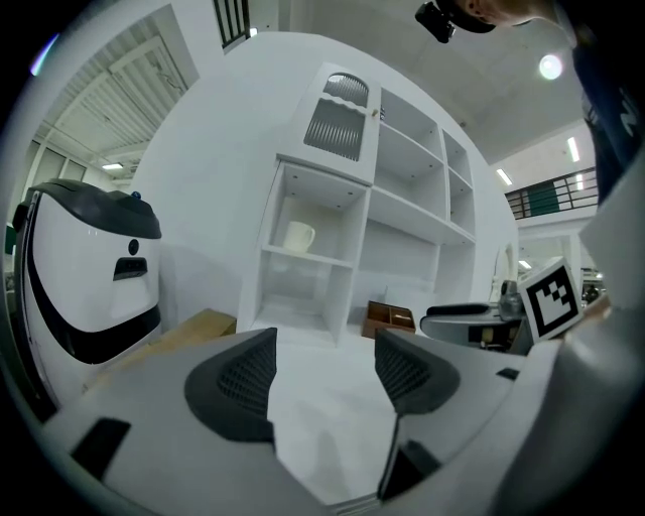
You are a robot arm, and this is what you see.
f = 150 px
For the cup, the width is 0.081 m.
